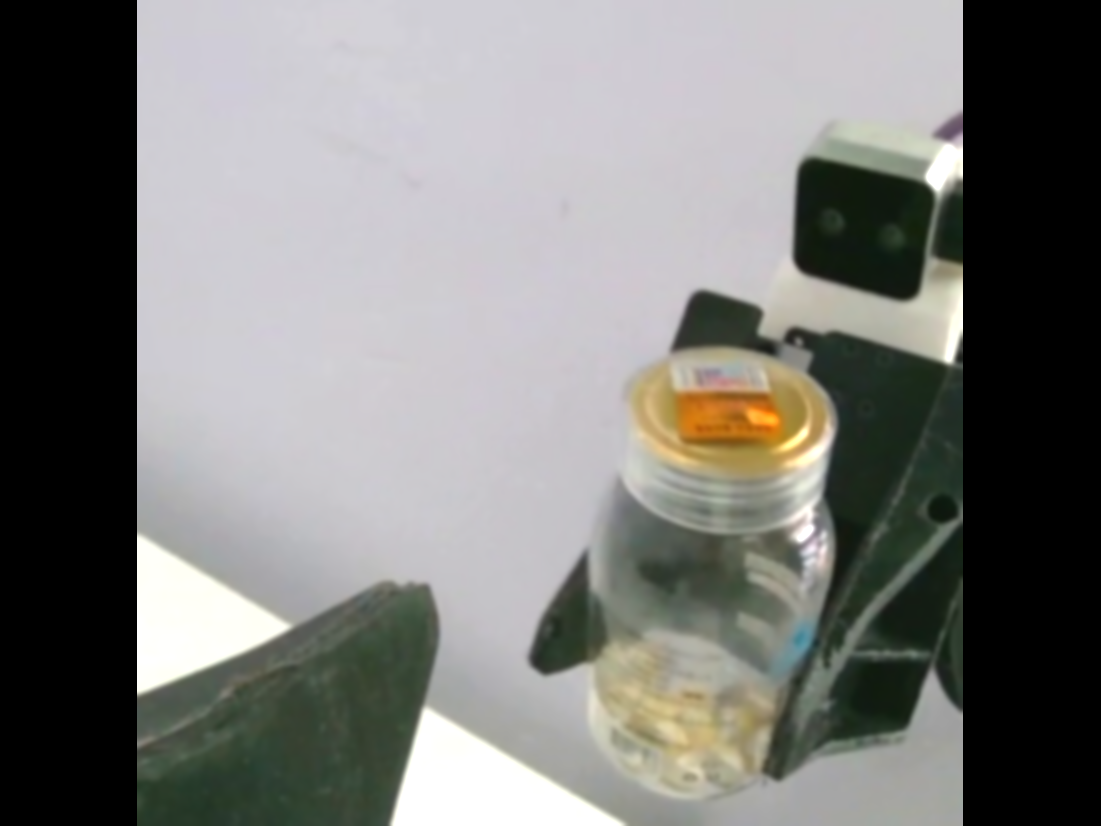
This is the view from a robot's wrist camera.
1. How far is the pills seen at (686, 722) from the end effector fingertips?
1.8 inches
